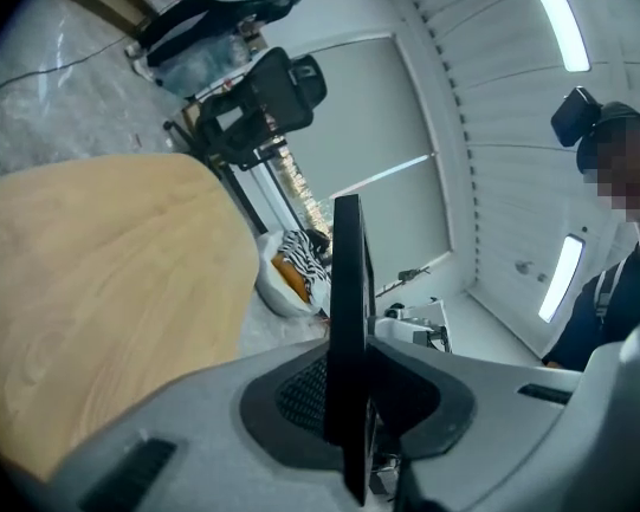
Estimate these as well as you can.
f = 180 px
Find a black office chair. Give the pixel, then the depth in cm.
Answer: (260, 101), 66.5cm
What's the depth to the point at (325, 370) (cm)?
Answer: 8.7cm
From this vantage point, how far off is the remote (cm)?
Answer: I don't see the remote anywhere in the frame.
